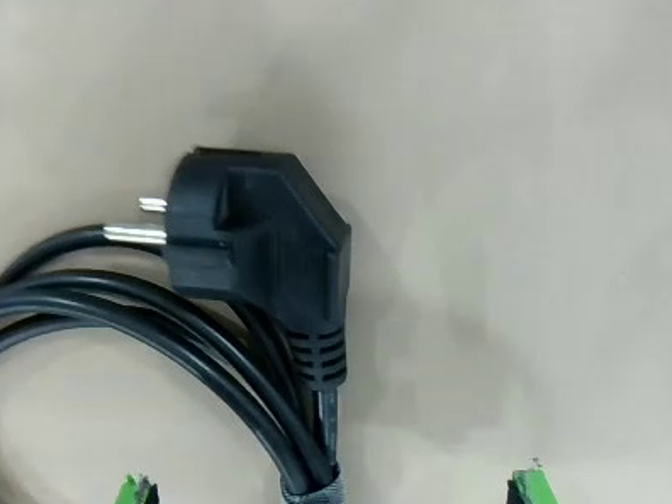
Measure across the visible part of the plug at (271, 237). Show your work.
Physical size ≈ 3.2 cm
Endpoints: (226, 300), (313, 180)
Size in pixels = √((313 − 226)² + (300 − 180)²) = 148 px
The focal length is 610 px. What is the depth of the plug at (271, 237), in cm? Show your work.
Distance = focal length × physical size ÷ size in pixels = 610 × 3.2 ÷ 148 = 13.2 cm
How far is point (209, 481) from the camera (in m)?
0.185
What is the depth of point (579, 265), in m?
0.151
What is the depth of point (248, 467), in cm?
18.1
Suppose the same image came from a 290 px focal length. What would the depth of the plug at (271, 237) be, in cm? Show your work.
Distance = focal length × physical size ÷ size in pixels = 290 × 3.2 ÷ 148 = 6.3 cm
